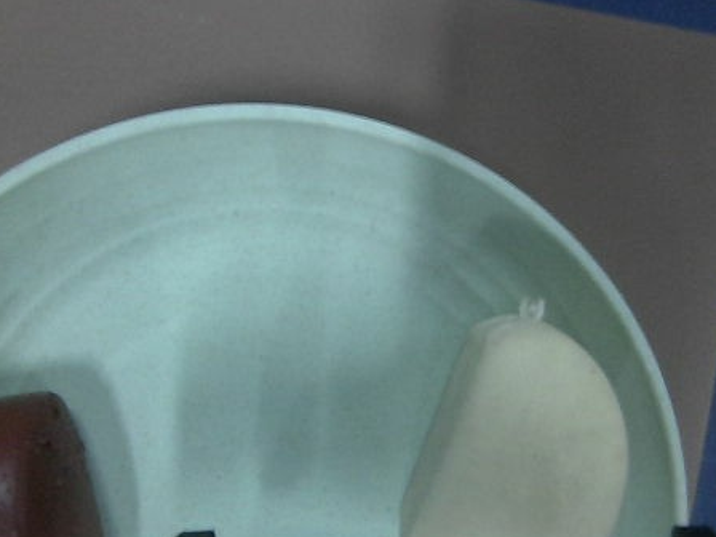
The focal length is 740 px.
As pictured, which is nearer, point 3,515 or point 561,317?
point 3,515

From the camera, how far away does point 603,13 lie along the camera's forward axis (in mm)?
190

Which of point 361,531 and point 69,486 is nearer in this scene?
point 69,486

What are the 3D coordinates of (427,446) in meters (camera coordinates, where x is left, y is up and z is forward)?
(-0.017, -0.044, 0.181)

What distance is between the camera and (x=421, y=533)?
0.164 meters

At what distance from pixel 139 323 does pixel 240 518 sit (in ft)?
0.183

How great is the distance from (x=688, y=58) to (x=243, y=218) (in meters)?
0.123

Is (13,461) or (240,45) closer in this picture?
(13,461)

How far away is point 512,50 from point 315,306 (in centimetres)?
8.3

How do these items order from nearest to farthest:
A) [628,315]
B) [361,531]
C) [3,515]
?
[3,515] → [628,315] → [361,531]

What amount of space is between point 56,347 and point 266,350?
5.0 cm

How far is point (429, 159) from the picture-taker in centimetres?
16.5

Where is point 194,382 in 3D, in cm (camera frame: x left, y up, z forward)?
(4.1, -2.9, 18.6)

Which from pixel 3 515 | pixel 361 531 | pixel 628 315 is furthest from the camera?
pixel 361 531

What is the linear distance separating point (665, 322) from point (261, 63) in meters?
0.126

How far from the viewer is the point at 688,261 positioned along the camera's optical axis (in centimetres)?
19.6

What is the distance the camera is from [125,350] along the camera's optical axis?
184 millimetres

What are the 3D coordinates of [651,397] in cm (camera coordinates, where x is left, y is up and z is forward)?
(-7.0, -3.1, 17.4)

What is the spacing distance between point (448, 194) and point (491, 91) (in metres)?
0.036

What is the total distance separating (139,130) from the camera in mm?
159

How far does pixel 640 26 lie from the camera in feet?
0.627

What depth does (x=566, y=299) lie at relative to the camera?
0.177 m

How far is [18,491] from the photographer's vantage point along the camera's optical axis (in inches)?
5.91
